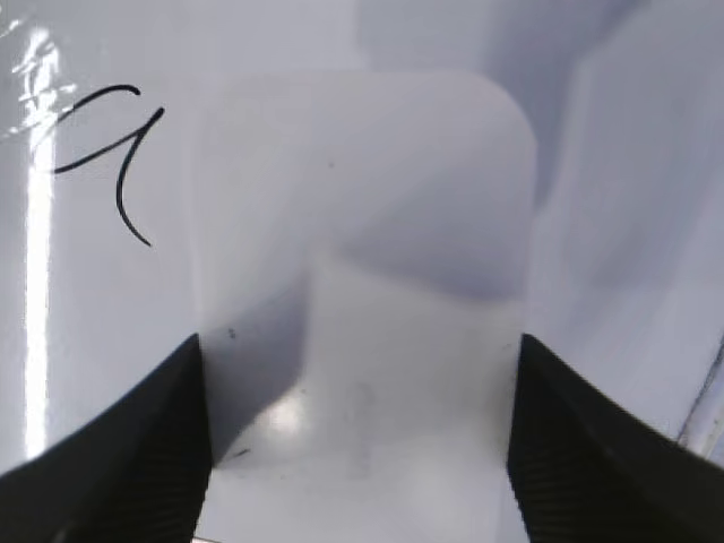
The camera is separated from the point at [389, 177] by 95 millimeters.
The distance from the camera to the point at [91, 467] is 73 millimeters.
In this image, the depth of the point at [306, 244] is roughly 98 millimeters.
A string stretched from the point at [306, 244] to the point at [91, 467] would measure 46 millimeters.
